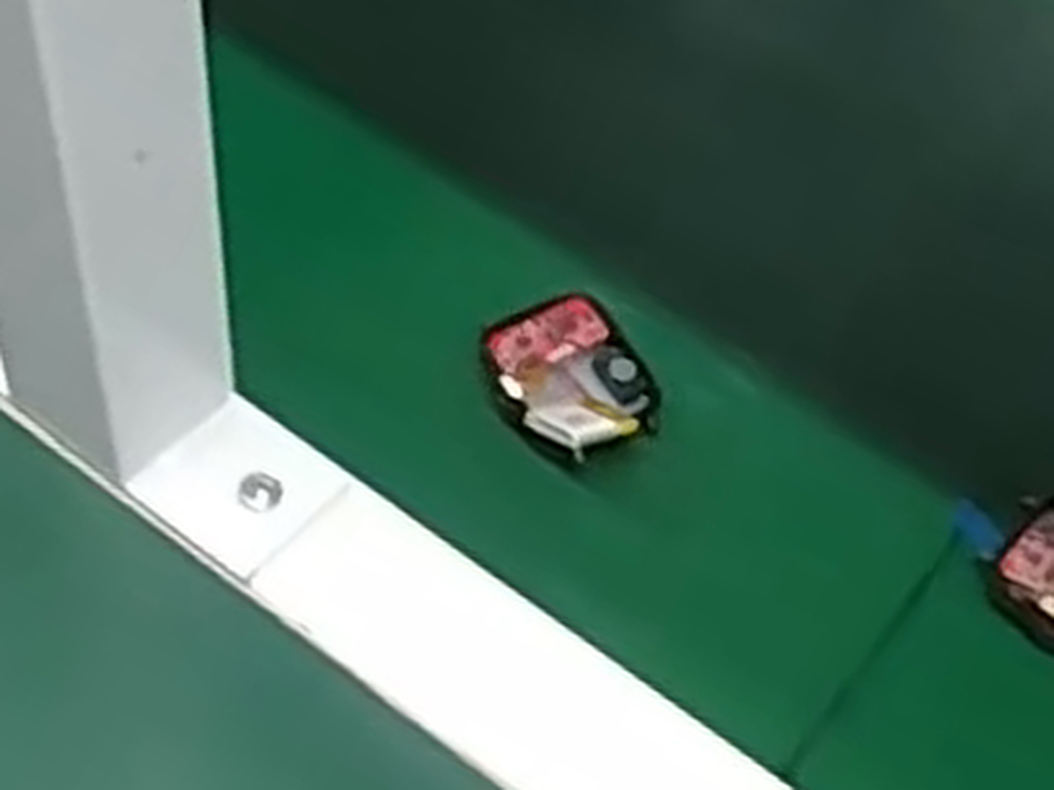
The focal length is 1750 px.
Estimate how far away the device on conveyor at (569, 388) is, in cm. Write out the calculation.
Opposite edges: (538, 303), (603, 452)
Real size ~ 4.2 cm
Size in the image = sqrt((603 - 538)**2 + (452 - 303)**2) = 163 px
Depth = focal length * real size / size in the image = 1750 * 4.2 / 163 = 45.1 cm
